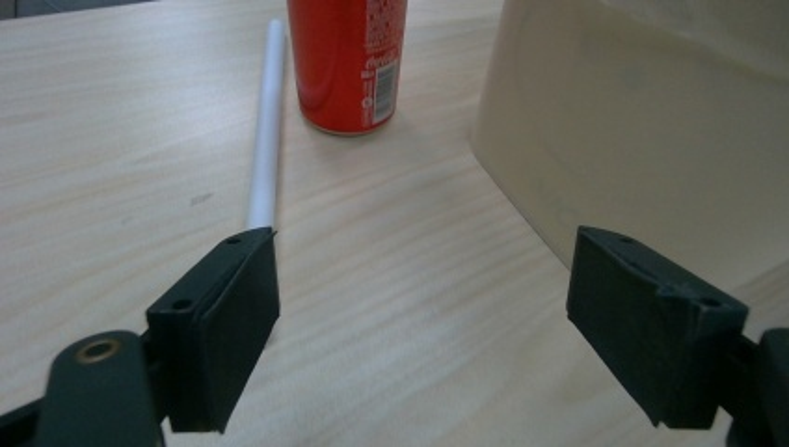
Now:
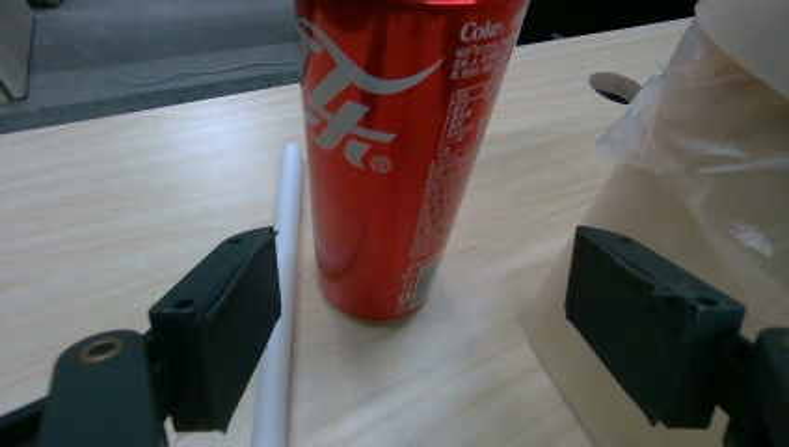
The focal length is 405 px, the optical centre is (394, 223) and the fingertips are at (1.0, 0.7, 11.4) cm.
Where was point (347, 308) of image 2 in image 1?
[322, 126]
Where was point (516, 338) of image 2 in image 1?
[462, 148]
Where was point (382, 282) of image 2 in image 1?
[348, 95]
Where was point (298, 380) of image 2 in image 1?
[284, 173]
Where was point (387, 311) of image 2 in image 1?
[355, 124]
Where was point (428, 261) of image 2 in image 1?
[384, 62]
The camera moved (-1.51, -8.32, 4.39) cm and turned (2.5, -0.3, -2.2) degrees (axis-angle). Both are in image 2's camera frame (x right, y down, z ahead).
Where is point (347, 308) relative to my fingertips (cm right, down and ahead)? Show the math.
In image 1: (322, 126)
Lens distortion: small
With the camera's turn undone = (322, 126) rotated by (-2.5, 0.3, 2.2) degrees = (328, 142)
Parallax in y = 142 − 308 = -166 px
Pixels from centre = 142 − 223 = -81 px
Depth = (focal length × move down − pixels from centre × move ahead) ÷ parallax = (405 × (-8.32) − (-81) × 4.39) ÷ (-166) = (-3369.6 − (-355.59)) ÷ (-166) = -3014.01 ÷ (-166) = 18.2 cm
Right of the camera = (x − centre x) × depth ÷ focal length = (347 − 394) × 18.2 ÷ 405 = -2.1 cm
Down from the camera = (y − centre y) × depth ÷ focal length = (308 − 223) × 18.2 ÷ 405 = 3.8 cm
Offset = (right, down, depth) − fingertips = (-2.1, 3.8, 18.2) − (1.0, 0.7, 11.4) = (-3.1, 3.1, 6.8) cm
Between the fingers? no
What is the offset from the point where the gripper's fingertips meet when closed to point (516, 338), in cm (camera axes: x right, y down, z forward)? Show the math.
In image 1: (462, 148)
Lens distortion: small
With the camera's turn undone = (462, 148) rotated by (-2.5, 0.3, 2.2) degrees = (466, 169)
Parallax in y = 169 − 338 = -169 px
Pixels from centre = 169 − 223 = -54 px
Depth = (focal length × move down − pixels from centre × move ahead) ÷ parallax = (405 × (-8.32) − (-54) × 4.39) ÷ (-169) = (-3369.6 − (-237.06)) ÷ (-169) = -3132.54 ÷ (-169) = 18.5 cm
Right of the camera = (x − centre x) × depth ÷ focal length = (516 − 394) × 18.5 ÷ 405 = 5.6 cm
Down from the camera = (y − centre y) × depth ÷ focal length = (338 − 223) × 18.5 ÷ 405 = 5.3 cm
Offset = (right, down, depth) − fingertips = (5.6, 5.3, 18.5) − (1.0, 0.7, 11.4) = (4.6, 4.6, 7.1) cm
Between the fingers? no
